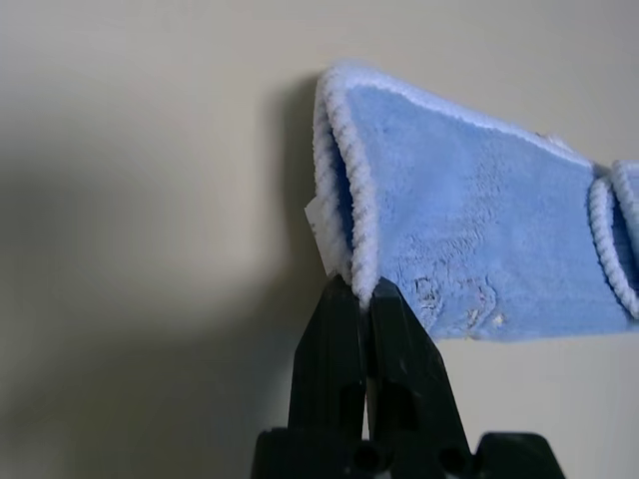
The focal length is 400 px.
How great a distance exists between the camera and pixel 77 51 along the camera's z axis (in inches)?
4.48

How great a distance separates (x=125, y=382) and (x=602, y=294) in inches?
8.64

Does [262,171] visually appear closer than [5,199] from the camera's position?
No

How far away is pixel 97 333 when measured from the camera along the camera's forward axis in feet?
0.349

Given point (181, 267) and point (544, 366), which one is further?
point (544, 366)

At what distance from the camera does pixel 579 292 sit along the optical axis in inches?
7.50

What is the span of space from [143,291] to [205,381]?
0.033 meters

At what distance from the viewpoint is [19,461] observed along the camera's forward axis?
95mm

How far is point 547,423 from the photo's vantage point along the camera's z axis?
0.212 m

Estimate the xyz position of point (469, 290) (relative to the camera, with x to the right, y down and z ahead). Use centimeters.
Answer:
(5.6, 1.8, 14.6)

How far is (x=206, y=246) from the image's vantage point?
127mm

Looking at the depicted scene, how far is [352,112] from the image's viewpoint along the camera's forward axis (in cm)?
12.2

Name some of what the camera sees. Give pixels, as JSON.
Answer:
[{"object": "small white tag", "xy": [318, 232]}]

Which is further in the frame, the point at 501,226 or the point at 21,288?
the point at 501,226

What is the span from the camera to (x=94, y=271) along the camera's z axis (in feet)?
0.356

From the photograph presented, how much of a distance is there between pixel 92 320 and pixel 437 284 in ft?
0.353

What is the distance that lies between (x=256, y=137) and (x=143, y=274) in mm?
62

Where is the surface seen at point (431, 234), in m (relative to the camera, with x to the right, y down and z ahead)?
(0.040, -0.003, 0.142)
